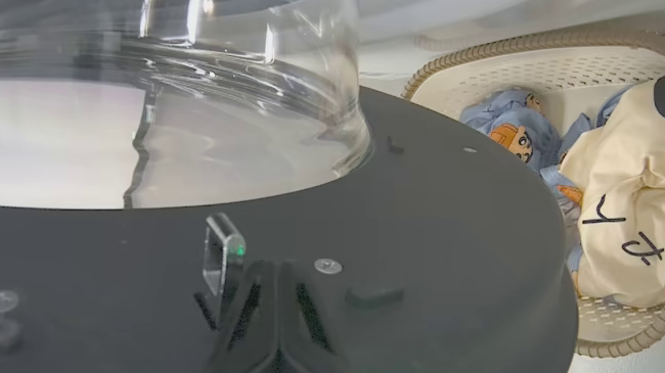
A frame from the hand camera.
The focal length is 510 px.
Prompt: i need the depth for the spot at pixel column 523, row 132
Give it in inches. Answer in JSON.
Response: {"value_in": 20.3}

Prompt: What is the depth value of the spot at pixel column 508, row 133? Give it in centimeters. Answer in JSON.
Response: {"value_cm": 52.0}

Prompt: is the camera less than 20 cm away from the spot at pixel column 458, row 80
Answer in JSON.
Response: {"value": false}

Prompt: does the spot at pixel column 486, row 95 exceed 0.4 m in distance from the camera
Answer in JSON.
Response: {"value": true}

